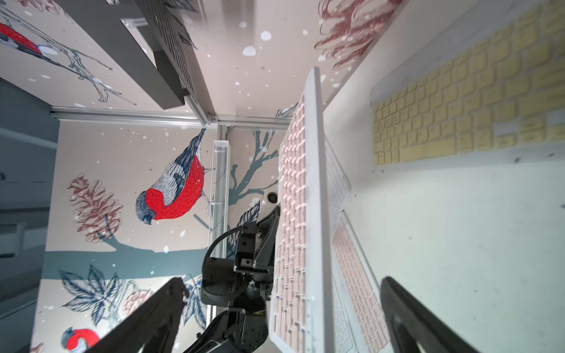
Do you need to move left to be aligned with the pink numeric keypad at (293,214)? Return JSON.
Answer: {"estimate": false}
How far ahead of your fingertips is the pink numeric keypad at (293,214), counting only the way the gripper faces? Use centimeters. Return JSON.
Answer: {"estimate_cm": 8.9}
